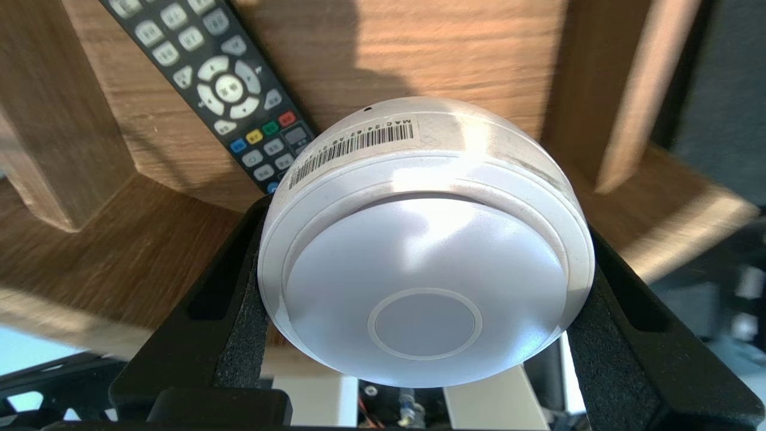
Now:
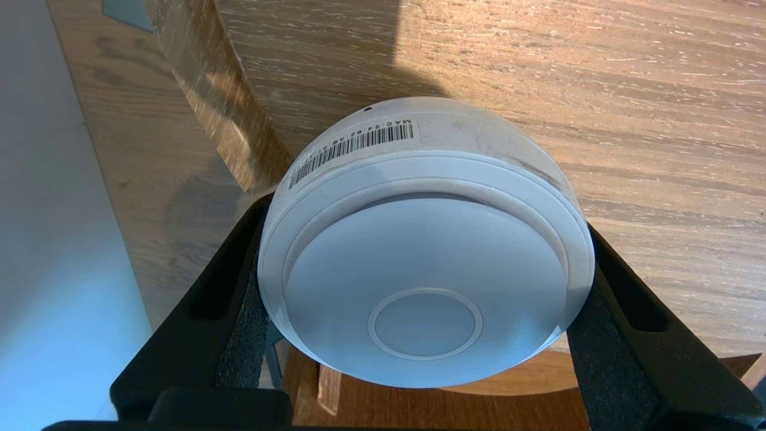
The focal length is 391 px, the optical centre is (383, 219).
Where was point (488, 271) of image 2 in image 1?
moved
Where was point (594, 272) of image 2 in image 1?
on the gripper
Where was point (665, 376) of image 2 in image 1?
on the gripper
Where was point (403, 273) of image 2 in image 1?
moved
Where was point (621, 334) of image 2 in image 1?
on the gripper
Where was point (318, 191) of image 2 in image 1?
moved
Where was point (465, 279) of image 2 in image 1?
moved
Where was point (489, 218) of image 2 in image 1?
moved
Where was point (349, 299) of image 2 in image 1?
moved
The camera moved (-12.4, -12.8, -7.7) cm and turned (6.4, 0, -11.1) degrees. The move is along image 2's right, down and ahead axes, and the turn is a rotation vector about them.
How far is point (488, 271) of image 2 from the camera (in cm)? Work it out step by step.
Match in image 1: it moved, so can't triangulate
Depth ≈ 8.0 cm
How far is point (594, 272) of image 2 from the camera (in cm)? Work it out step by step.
Match in image 1: it moves with the camera, so can't triangulate
Depth ≈ 8.6 cm
